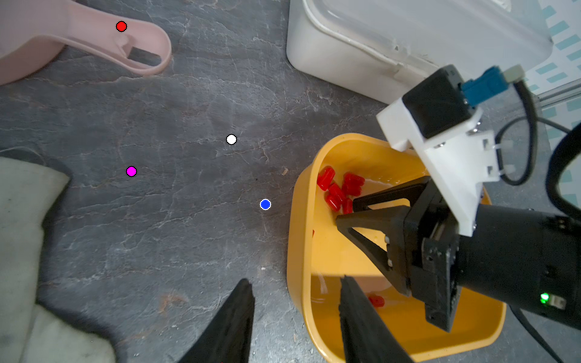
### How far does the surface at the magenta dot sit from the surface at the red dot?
Roughly 3.9 inches.

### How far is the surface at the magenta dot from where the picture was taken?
Roughly 6.3 inches.

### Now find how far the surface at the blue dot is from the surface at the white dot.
Roughly 2.7 inches.

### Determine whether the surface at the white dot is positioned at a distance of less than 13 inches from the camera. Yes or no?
Yes.

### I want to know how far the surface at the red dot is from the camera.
Roughly 5.8 inches.

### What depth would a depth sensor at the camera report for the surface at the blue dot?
Roughly 7.8 inches.

